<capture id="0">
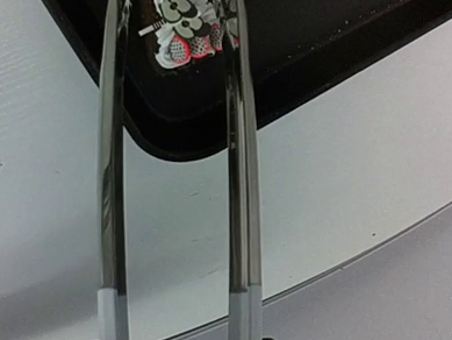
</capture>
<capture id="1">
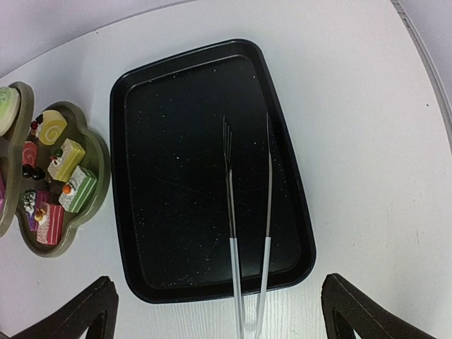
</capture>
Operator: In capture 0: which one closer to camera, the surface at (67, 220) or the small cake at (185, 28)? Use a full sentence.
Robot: Measured from the camera, the closer of the surface at (67, 220) and the small cake at (185, 28) is the small cake at (185, 28).
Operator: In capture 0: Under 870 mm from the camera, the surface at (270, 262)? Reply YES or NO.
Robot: YES
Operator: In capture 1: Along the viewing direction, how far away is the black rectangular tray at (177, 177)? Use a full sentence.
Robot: In camera coordinates, the black rectangular tray at (177, 177) has a depth of 322 mm.
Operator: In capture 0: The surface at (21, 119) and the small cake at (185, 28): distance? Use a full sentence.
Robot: The real-world distance between the surface at (21, 119) and the small cake at (185, 28) is approximately 105 mm.
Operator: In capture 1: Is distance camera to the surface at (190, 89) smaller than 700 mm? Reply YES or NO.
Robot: YES
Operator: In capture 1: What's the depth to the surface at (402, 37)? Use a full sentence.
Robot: In camera coordinates, the surface at (402, 37) has a depth of 305 mm.
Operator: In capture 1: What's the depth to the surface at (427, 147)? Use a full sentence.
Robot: The distance between the lens and the surface at (427, 147) is 266 mm.
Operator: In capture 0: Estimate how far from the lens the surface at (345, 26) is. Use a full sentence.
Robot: The surface at (345, 26) has a depth from the camera of 245 mm.
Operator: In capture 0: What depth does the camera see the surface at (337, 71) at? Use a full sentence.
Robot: As far as I can tell, the surface at (337, 71) is 238 mm from the camera.
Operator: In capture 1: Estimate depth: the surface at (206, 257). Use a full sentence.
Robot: From the lens, the surface at (206, 257) is about 293 mm away.
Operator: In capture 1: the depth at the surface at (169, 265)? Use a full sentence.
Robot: Measured from the camera, the surface at (169, 265) is 299 mm away.
